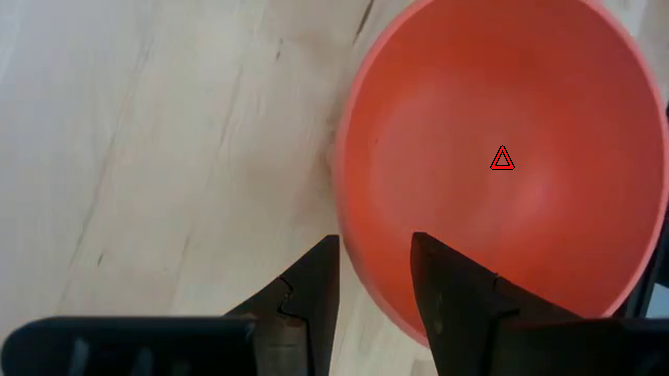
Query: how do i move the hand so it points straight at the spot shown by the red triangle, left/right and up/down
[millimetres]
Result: Move the gripper 84 millimetres right and 8 millimetres up.
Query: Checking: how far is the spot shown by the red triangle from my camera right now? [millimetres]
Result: The depth is 193 millimetres.
